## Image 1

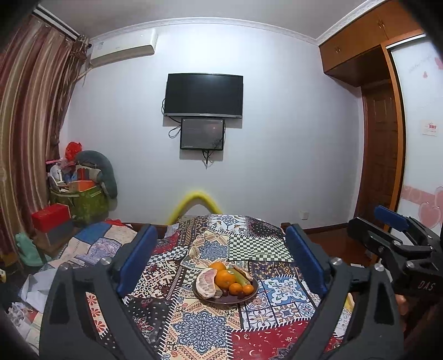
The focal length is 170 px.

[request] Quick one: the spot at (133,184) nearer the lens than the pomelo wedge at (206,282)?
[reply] No.
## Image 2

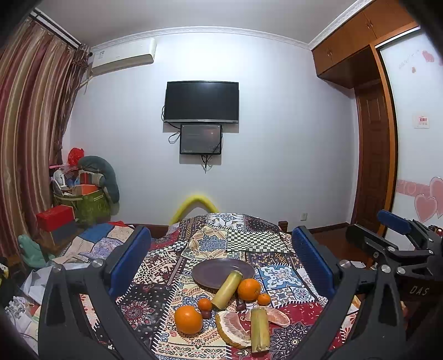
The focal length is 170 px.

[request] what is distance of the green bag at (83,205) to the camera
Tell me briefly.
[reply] About 45.5 in.
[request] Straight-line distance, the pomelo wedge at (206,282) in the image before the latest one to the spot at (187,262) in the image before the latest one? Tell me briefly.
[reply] Looks like 7.5 in.
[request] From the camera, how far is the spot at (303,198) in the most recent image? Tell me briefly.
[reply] About 72.9 in from the camera.
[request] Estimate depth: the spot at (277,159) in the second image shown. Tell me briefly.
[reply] It's roughly 68.8 in from the lens.
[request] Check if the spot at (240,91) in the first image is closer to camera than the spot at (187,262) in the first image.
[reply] No.
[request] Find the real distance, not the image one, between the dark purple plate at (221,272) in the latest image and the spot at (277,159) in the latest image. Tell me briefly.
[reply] Approximately 58.1 in.
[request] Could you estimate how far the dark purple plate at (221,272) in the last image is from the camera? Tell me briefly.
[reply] Somewhere near 19.5 in.
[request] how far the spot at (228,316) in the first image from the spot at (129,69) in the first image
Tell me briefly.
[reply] Approximately 82.9 in.
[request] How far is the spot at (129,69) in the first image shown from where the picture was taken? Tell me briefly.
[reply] The spot at (129,69) in the first image shown sits about 53.7 in away.
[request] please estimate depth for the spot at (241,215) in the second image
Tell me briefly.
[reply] 37.9 in from the camera.
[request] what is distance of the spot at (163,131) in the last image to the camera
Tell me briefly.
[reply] Depth: 63.0 in.
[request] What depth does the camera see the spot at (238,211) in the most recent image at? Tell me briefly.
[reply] 70.2 in.
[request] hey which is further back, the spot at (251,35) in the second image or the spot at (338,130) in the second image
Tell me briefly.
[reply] The farther one is the spot at (338,130) in the second image.
